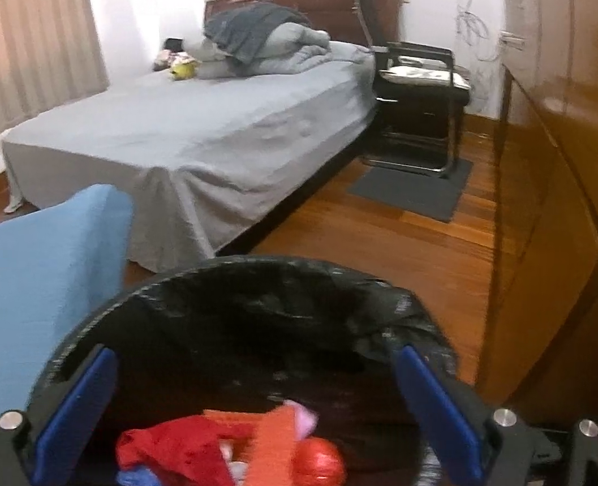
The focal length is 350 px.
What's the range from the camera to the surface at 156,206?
It's roughly 85 cm from the lens.
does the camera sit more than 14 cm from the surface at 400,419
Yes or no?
Yes
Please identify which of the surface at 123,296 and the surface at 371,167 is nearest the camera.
Pretty sure it's the surface at 123,296.
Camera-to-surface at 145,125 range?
Around 103 cm.
